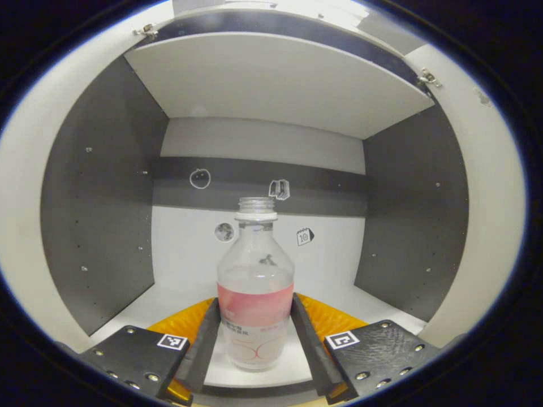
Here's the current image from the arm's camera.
Operator: Check if the surface at x=217, y=125 is closer to camera than the surface at x=316, y=337. Reply YES or NO.
Robot: NO.
Operator: the depth at the surface at x=392, y=189?
Robot: 14.5 inches.
Operator: What's the range from the camera to the surface at x=191, y=279?
Robot: 14.8 inches.
Operator: Is the surface at x=369, y=103 or is the surface at x=214, y=164 the farther one from the camera?
Robot: The surface at x=214, y=164.
Operator: For this image, determine the depth of the surface at x=178, y=206.
Robot: 15.0 inches.
